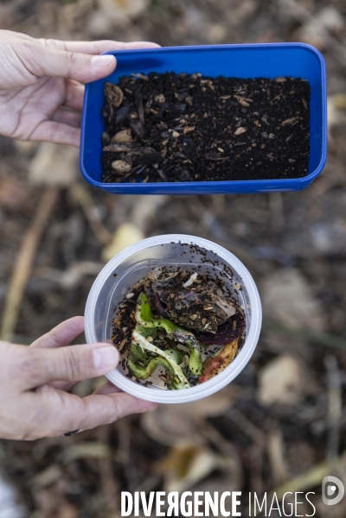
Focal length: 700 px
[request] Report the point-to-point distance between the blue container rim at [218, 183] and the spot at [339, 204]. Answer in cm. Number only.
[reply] 13.0
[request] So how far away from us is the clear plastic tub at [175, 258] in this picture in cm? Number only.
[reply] 47.7
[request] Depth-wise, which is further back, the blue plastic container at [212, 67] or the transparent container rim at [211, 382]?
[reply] blue plastic container
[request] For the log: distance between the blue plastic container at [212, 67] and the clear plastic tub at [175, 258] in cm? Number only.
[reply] 15.1
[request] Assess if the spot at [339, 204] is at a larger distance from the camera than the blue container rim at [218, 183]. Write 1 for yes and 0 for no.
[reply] 1
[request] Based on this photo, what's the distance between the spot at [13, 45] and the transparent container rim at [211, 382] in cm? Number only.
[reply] 26.2
